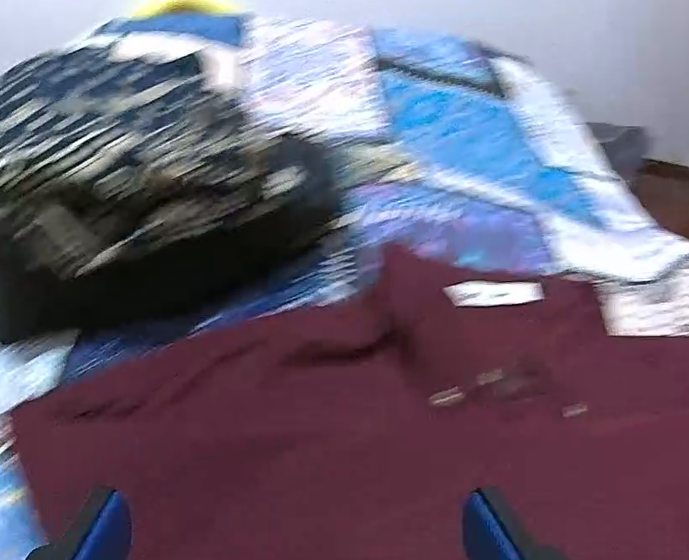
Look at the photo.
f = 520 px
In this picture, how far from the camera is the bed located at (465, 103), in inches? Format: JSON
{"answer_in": 26}

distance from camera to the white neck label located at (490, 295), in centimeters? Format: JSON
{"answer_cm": 36}

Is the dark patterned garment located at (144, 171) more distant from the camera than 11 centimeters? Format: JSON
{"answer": true}

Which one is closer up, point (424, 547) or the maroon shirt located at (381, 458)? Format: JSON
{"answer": "point (424, 547)"}

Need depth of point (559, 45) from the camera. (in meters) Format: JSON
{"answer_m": 1.52}

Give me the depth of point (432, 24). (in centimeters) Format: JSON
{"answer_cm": 142}

